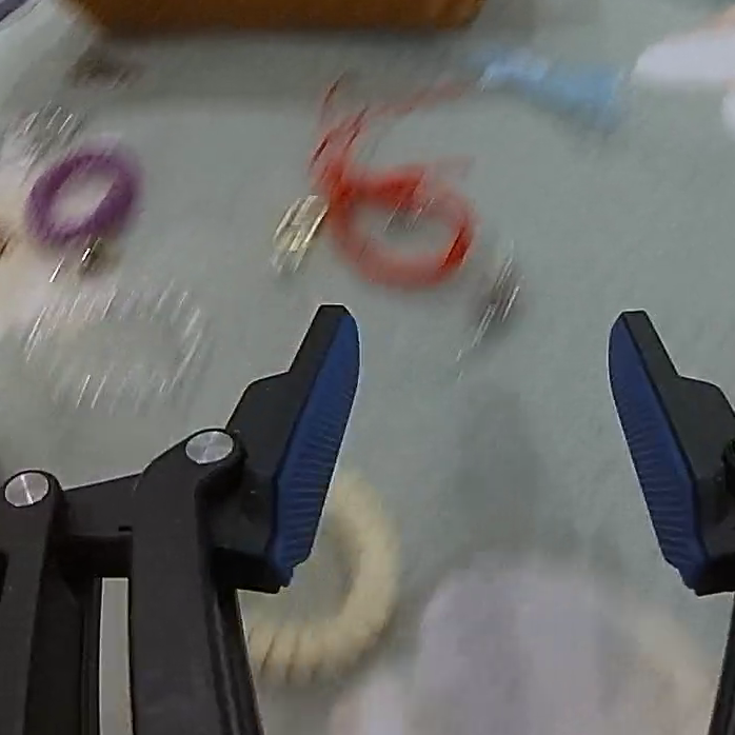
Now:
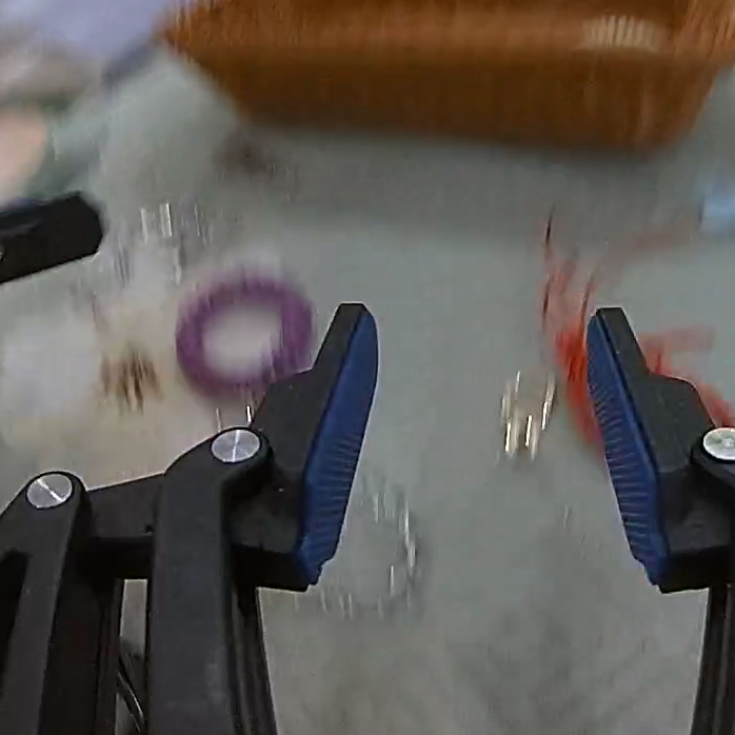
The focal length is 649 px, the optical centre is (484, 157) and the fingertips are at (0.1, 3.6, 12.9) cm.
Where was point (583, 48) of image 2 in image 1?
out of view
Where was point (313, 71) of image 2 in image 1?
out of view
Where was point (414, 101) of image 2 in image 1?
out of view
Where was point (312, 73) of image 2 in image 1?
out of view
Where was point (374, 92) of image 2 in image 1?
out of view
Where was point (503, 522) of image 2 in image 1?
[268, 322]
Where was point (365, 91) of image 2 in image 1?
out of view
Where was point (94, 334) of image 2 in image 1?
out of view
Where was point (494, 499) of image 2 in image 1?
[261, 304]
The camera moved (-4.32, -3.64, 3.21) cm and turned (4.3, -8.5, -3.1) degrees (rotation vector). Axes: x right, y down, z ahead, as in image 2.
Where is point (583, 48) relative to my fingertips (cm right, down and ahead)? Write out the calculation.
Same point in image 1: out of view, so can't triangulate
Estimated depth ~ 23.2 cm
Right of the camera = (x - centre x) * depth / focal length = (583 - 484) * 23.2 / 649 = 3.5 cm
Down from the camera = (y - centre y) * depth / focal length = (48 - 157) * 23.2 / 649 = -3.9 cm
From the fingertips = (right, down, depth) - fingertips = (3.5, -3.9, 23.2) - (0.1, 3.6, 12.9) = (3.4, -7.5, 10.3) cm
Between the fingers? no
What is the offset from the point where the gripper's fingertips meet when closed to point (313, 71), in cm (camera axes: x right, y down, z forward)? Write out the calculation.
Same point in image 1: out of view, so can't triangulate
Estimated depth ~ 27.9 cm
Right of the camera ~ -7.6 cm
Down from the camera ~ -3.8 cm
From the fingertips = (right, down, depth) - fingertips = (-7.6, -3.8, 27.9) - (0.1, 3.6, 12.9) = (-7.7, -7.4, 15.0) cm
Between the fingers? no
